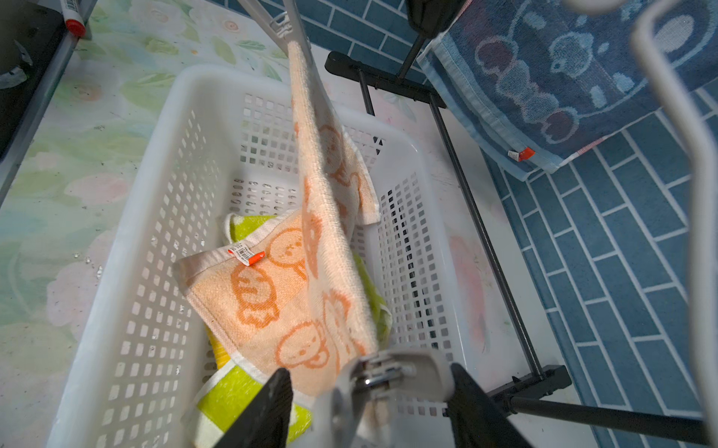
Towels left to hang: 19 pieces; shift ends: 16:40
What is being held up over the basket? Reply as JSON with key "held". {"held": "peach-orange towel"}
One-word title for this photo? Laundry
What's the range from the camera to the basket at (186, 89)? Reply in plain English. Looks like 21 centimetres.
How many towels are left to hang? There are 19 pieces left to hang.
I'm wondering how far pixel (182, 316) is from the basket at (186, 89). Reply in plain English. They're about 18 centimetres apart.
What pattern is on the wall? Blue bricks with pale lines
